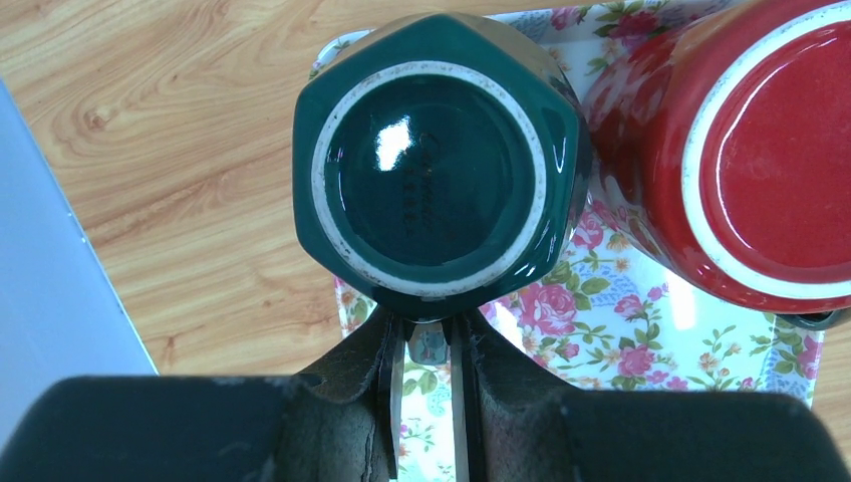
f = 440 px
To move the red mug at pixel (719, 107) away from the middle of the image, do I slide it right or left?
right
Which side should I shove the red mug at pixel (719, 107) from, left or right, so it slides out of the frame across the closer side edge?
left
